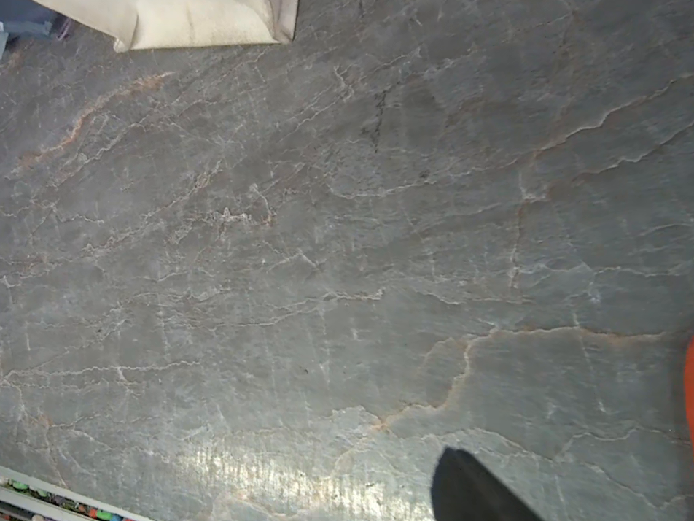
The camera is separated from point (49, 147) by 36.6 centimeters.
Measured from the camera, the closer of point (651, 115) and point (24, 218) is point (651, 115).
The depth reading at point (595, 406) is 27.9 centimeters.
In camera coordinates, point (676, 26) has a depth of 27.5 centimeters.
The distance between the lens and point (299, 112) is 31.6 centimeters.
